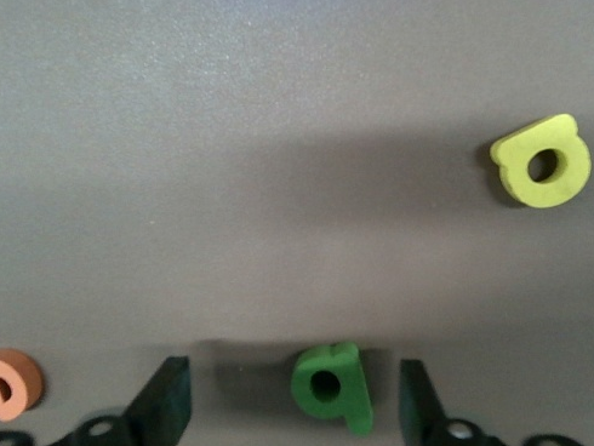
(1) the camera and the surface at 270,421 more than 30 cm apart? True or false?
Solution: false
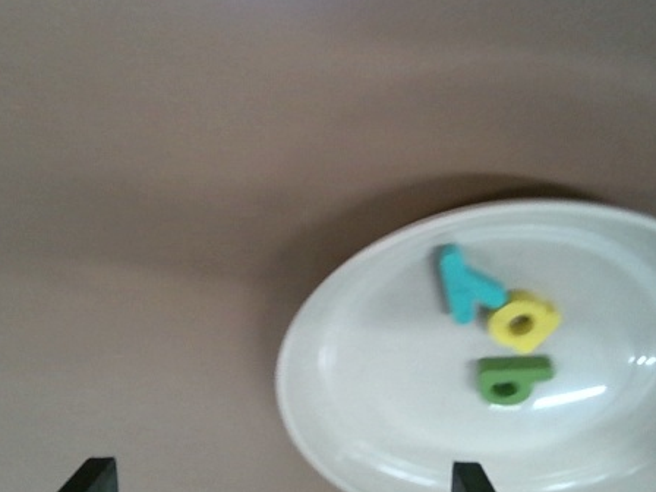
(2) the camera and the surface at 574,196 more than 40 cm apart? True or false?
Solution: false
